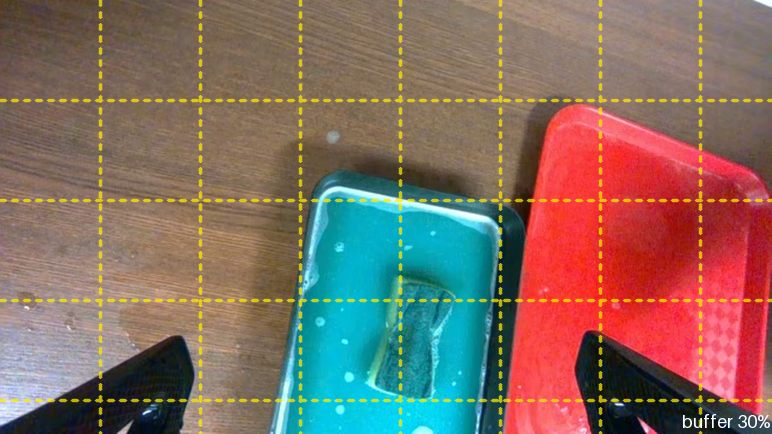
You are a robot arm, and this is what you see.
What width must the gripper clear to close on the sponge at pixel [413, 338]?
~4.8 cm
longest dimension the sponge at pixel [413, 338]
~9.6 cm
